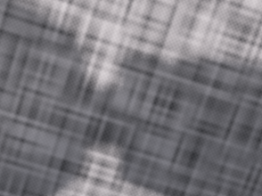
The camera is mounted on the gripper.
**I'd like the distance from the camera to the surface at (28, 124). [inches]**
4.6

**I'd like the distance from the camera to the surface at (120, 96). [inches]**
4.7

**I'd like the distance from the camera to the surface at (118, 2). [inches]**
4.5

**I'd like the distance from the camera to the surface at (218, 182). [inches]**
4.9

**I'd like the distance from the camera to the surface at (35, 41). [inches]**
4.5

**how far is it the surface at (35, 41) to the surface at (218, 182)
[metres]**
0.051

